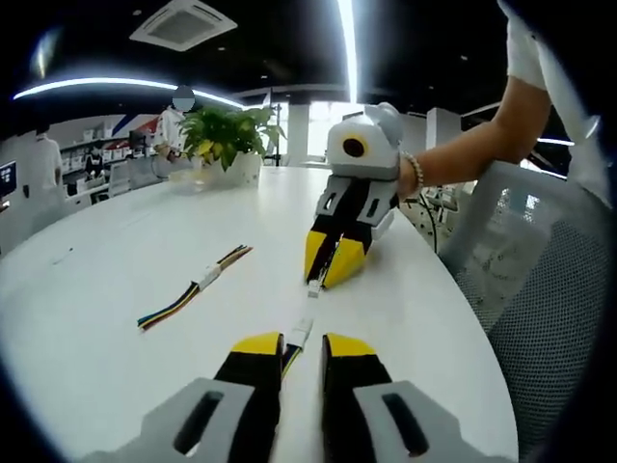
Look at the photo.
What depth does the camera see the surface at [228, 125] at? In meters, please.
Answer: 0.554 meters.
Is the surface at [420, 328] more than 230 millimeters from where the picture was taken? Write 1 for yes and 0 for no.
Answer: 0
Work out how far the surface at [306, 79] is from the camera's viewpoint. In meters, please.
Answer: 3.545 meters.
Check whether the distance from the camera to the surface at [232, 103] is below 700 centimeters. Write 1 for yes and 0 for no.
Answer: 1
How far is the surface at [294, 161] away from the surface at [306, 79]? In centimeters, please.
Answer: 208.6 centimeters.
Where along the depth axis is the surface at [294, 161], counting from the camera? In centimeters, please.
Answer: 474.9 centimeters.
